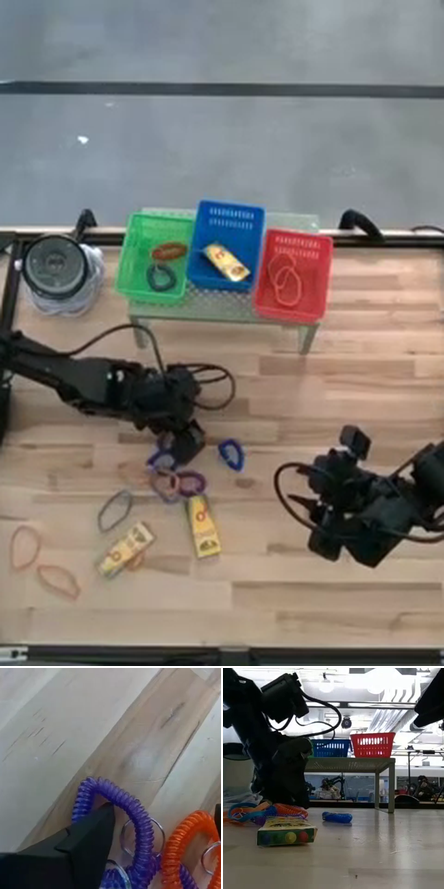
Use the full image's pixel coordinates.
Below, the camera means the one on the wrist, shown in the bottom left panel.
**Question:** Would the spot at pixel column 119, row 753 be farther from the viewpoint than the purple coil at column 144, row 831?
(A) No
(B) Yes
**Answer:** B

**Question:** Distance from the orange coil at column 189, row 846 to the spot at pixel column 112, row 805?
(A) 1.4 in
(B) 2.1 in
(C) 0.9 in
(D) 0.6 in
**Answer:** B

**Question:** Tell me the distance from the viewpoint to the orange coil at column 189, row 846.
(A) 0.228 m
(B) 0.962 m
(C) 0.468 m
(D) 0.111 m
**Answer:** D

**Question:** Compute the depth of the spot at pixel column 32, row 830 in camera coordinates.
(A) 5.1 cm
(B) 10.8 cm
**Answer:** B

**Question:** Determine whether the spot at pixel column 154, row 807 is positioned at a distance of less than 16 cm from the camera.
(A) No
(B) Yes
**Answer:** B

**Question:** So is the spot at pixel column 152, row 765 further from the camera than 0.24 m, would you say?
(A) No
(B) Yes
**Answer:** A

